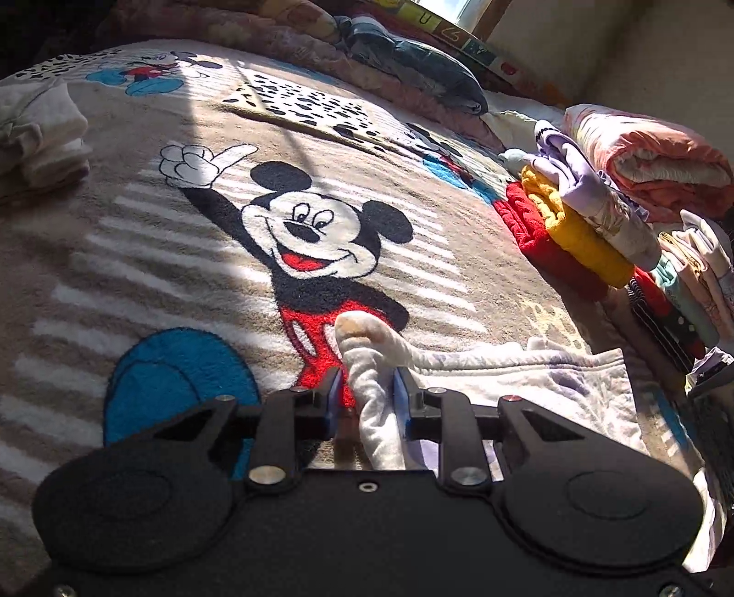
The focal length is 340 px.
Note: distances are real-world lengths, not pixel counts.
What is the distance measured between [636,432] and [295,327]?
312 millimetres

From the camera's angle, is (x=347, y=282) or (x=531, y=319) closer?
(x=347, y=282)

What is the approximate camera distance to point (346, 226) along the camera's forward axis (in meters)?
0.278

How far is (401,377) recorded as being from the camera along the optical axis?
0.442 ft

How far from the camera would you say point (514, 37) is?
1188 mm

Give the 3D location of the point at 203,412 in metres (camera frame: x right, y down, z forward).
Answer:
(-0.046, 0.033, 0.084)

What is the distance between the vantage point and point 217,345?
5.95 inches

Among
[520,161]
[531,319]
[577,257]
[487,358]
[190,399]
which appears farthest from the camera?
[520,161]

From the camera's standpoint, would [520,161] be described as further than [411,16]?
No

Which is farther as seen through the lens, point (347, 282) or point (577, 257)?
point (577, 257)

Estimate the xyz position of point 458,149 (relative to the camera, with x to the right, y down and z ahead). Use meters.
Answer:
(0.229, -0.373, 0.800)

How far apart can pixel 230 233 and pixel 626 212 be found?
1.481 ft

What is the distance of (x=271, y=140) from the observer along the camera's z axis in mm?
349

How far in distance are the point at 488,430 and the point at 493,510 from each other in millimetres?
46

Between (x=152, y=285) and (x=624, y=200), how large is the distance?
1.932 ft

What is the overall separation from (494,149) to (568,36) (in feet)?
3.380

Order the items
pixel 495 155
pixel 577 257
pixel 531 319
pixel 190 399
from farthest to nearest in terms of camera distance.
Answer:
pixel 495 155
pixel 577 257
pixel 531 319
pixel 190 399

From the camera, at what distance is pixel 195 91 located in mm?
387

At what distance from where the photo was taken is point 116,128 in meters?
0.242

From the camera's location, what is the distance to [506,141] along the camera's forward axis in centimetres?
109.3

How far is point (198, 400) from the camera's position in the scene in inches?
5.02

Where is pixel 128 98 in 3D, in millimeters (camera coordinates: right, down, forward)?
(-304, -250, 298)

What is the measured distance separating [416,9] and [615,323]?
1.409 m
